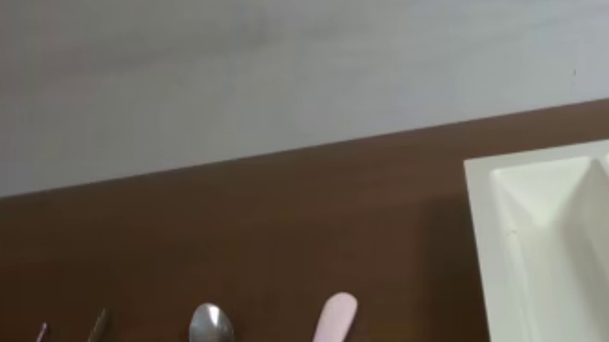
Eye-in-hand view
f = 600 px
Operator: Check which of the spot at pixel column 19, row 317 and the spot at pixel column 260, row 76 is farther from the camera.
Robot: The spot at pixel column 260, row 76.
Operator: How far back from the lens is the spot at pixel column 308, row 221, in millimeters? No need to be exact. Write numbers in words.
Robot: Five hundred five millimetres.
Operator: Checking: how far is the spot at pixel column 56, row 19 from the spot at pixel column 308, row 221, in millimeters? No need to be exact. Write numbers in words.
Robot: Three hundred twenty-eight millimetres.
